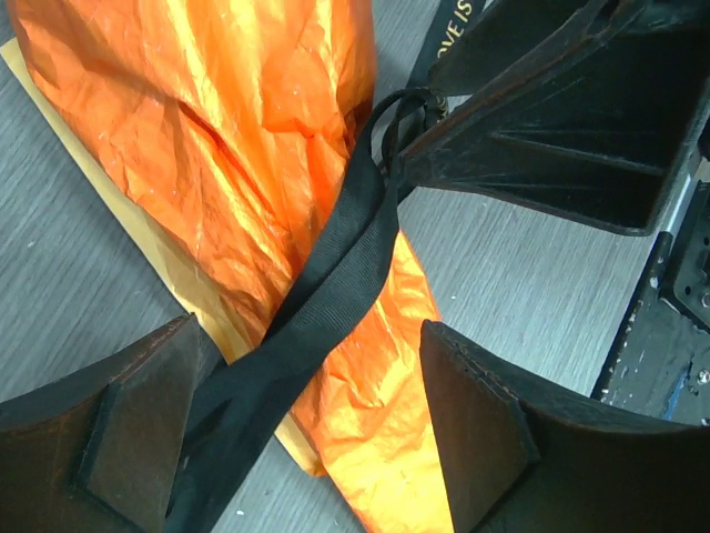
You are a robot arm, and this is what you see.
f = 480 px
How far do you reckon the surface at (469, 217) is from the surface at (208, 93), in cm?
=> Approximately 17.2 cm.
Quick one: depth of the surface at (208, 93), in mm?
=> Approximately 144 mm.
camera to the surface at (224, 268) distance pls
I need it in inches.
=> Approximately 6.5 in.
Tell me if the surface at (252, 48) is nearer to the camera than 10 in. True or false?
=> True.
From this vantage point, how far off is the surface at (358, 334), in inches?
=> Approximately 7.4 in.
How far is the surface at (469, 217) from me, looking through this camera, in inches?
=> Approximately 10.8 in.
